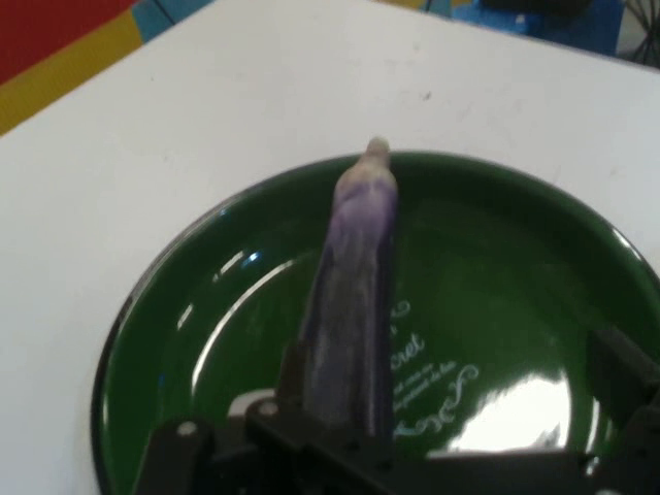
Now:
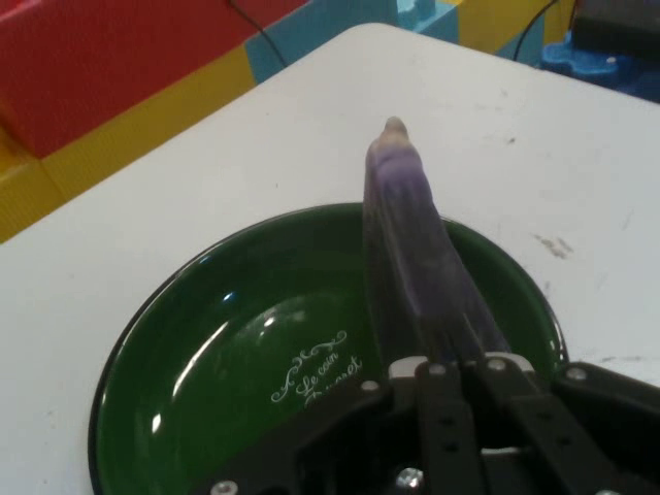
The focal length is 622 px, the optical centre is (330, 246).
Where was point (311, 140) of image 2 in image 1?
[206, 103]
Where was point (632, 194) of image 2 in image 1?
[556, 147]
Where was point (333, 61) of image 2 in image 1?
[228, 15]
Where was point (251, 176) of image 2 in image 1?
[135, 146]
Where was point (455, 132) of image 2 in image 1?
[365, 89]
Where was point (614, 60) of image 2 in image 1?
[523, 19]
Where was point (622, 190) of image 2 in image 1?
[545, 144]
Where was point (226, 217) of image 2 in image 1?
[106, 194]
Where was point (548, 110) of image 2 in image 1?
[463, 62]
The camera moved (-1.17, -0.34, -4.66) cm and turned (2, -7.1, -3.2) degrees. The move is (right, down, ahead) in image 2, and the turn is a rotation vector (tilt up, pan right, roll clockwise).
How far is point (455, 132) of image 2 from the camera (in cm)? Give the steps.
In image 1: (365, 89)
Lens distortion: small
Without the rotation = (365, 89) rotated by (-2, 7.1, 3.2) degrees = (451, 114)
Disparity in y = 114 - 132 = -18 px
Pixels from centre = 114 - 246 = -132 px
Depth = (focal length * move down - pixels from centre * move ahead) / disparity = (622 * (-0.34) - (-132) * (-4.66)) / (-18) = (-211.48 - 615.12) / (-18) = -826.6 / (-18) = 45.9 cm
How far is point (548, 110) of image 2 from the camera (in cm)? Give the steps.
In image 1: (463, 62)
Lens distortion: small
Without the rotation = (463, 62) rotated by (-2, 7.1, 3.2) degrees = (554, 89)
Disparity in y = 89 - 110 = -21 px
Pixels from centre = 89 - 246 = -157 px
Depth = (focal length * move down - pixels from centre * move ahead) / disparity = (622 * (-0.34) - (-157) * (-4.66)) / (-21) = (-211.48 - 731.62) / (-21) = -943.1 / (-21) = 44.9 cm
